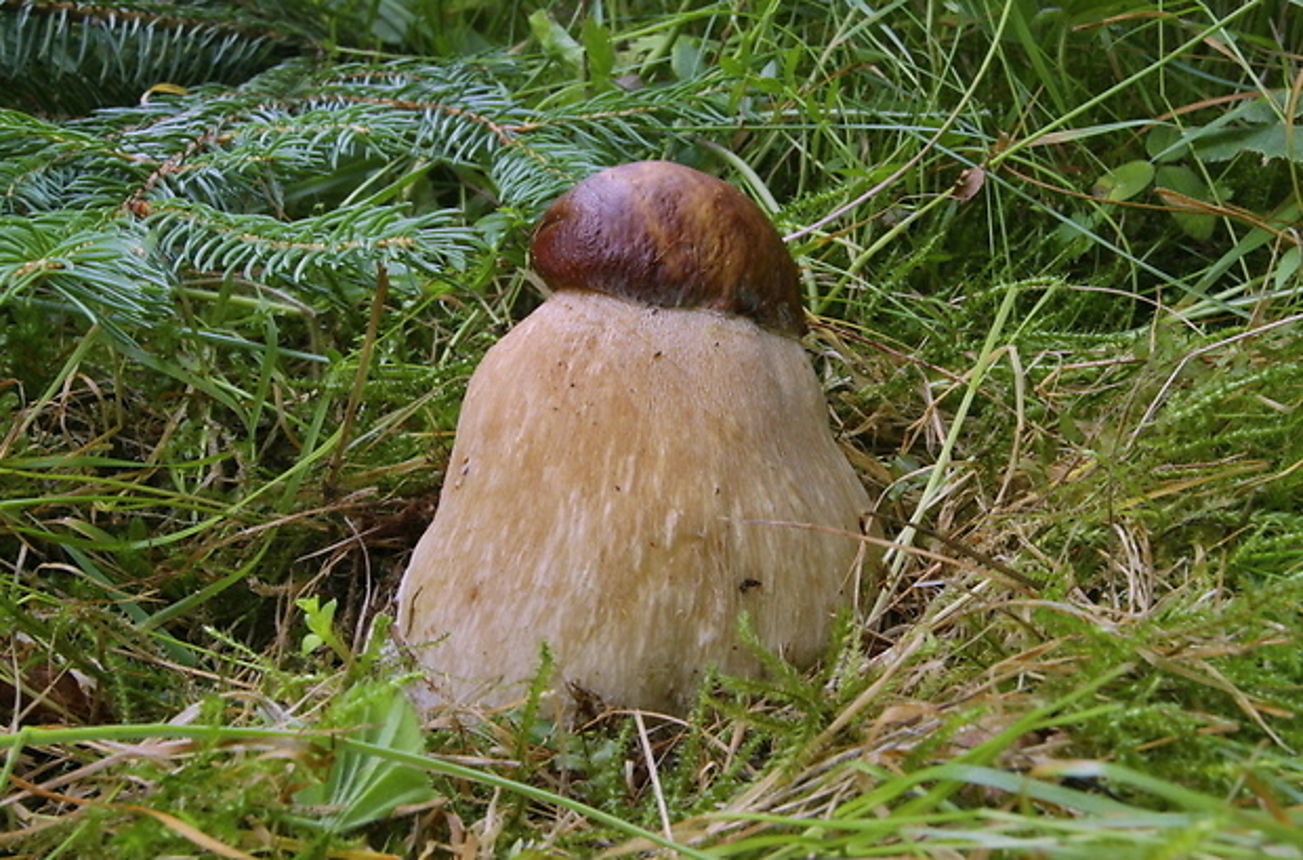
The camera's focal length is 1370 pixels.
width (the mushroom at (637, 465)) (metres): 0.092
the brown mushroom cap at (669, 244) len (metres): 0.060
